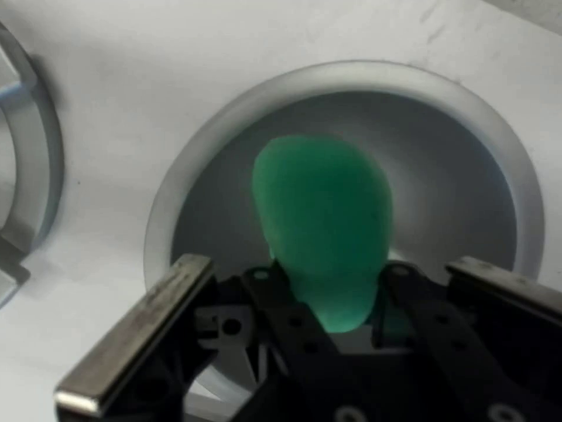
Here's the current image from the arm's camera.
Query: Report the depth value at pixel (250, 28). Measure in millimetres. Tell me briefly.
Result: Somewhere near 158 mm.
Query: Report the depth value at pixel (20, 135). Measure in millimetres. Tell me briefly.
Result: Somewhere near 150 mm.
Query: Report the depth value at pixel (133, 47). Measure in millimetres. Tell me briefly.
Result: Somewhere near 156 mm.
